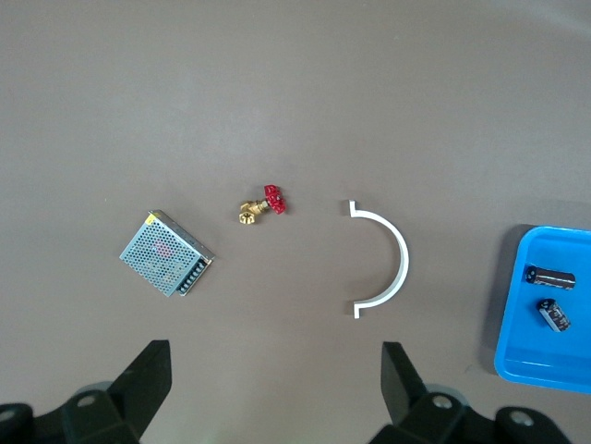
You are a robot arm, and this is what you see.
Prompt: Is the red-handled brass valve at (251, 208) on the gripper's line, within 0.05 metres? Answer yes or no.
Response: no

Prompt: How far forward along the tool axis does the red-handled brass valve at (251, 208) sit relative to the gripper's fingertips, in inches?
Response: 16.9

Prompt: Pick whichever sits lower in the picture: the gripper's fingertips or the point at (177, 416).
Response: the point at (177, 416)

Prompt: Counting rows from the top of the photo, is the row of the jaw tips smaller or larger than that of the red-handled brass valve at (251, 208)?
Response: larger

